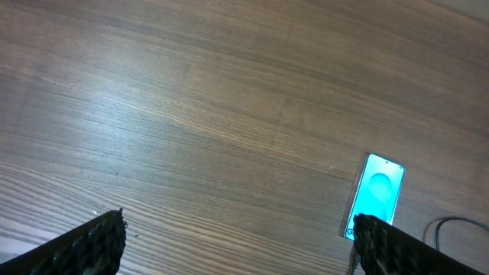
The gripper's remaining advance to be level with the phone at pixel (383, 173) is 274 mm.
The arm's lateral step to align the jaws with the phone is 231 mm to the right.
